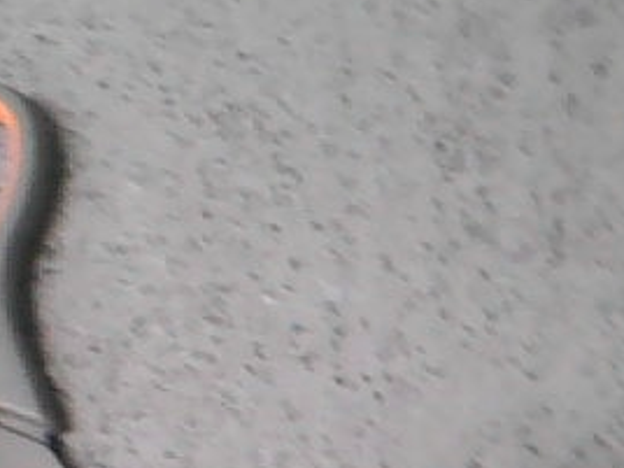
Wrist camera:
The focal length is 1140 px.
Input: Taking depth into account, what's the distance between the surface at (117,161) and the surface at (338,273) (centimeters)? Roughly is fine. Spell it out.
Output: six centimetres
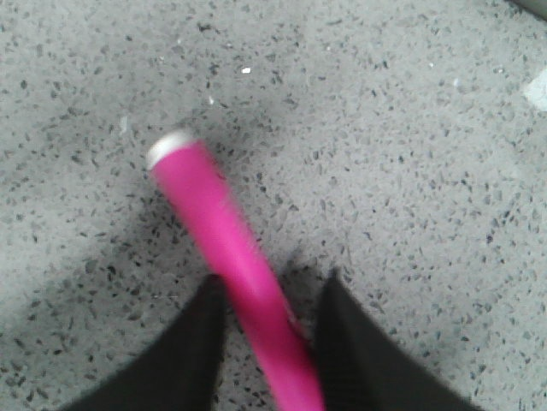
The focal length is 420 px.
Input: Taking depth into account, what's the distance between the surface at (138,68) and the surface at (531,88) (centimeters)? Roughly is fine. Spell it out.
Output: fourteen centimetres
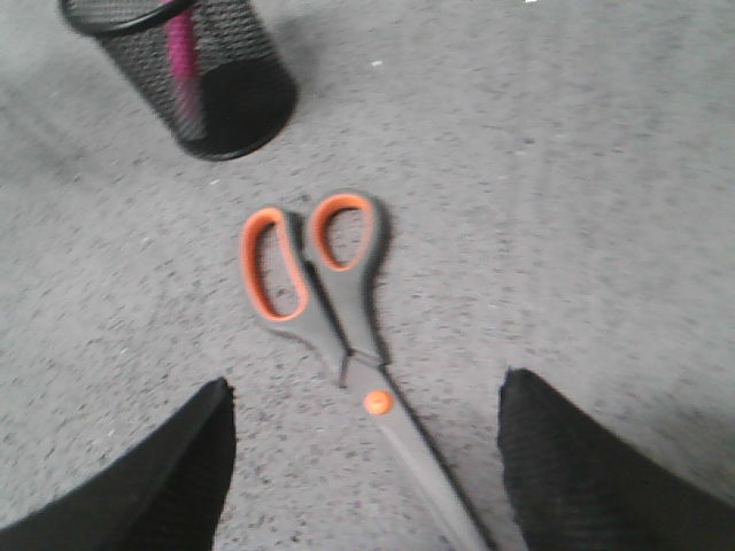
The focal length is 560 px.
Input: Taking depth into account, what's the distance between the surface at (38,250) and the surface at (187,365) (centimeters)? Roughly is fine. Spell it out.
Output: fourteen centimetres
